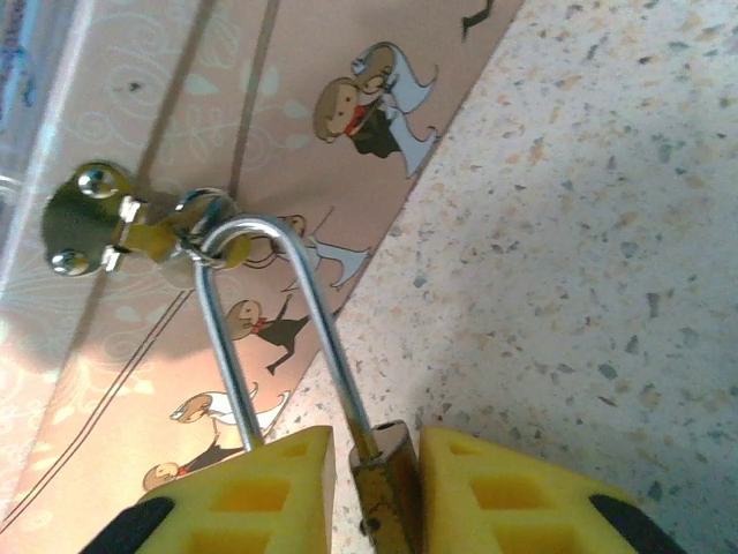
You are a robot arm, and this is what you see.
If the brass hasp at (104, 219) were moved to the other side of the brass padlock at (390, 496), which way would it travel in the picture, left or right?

right

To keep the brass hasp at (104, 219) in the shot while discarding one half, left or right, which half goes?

right

